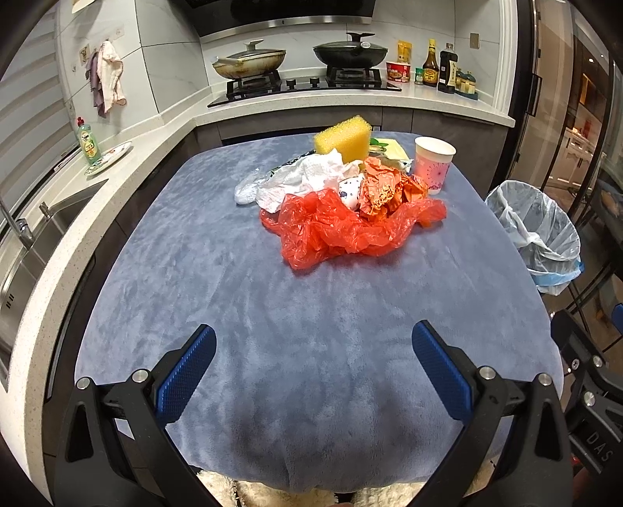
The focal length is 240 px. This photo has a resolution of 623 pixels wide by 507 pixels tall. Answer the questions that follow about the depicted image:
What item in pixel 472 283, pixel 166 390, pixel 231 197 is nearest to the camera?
pixel 166 390

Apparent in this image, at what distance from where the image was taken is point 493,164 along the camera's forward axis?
0.83m

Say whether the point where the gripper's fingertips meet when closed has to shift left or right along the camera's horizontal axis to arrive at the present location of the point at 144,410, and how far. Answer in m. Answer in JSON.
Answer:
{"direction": "left", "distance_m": 0.052}

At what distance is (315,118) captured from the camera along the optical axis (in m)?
0.74

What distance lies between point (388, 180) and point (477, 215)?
18.5cm

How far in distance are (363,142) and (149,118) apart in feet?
2.77

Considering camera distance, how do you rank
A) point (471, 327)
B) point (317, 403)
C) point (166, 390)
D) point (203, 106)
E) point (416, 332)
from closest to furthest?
1. point (166, 390)
2. point (416, 332)
3. point (317, 403)
4. point (471, 327)
5. point (203, 106)

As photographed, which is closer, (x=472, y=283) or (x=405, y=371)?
(x=405, y=371)

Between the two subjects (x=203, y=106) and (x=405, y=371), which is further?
(x=203, y=106)

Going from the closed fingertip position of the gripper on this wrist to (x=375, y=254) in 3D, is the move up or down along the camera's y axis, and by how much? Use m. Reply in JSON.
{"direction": "up", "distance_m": 0.033}

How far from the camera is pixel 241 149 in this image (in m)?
0.56

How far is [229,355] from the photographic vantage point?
22.0cm

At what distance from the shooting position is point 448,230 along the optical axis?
306 mm

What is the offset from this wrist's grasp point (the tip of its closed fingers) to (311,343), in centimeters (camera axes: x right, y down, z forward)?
(0.0, 5.4, 9.4)

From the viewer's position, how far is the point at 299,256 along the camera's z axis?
0.848 ft

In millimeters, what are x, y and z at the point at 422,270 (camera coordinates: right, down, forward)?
(133, 21, 267)

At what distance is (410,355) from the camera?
0.20 meters

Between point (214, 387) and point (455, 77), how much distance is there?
4.386 ft

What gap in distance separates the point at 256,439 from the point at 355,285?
193mm

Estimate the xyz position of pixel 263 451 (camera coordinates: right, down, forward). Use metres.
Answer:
(-0.042, 0.173, 0.154)

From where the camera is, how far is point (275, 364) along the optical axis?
21.1 cm

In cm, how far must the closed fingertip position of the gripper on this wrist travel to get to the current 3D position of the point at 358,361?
11.0

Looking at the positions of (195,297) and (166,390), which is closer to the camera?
(166,390)

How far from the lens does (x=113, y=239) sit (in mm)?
380

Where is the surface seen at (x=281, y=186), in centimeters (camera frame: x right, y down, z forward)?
(-4.1, -9.1, 31.7)

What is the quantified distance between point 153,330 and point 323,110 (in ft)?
2.59

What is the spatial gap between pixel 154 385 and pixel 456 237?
1.175ft
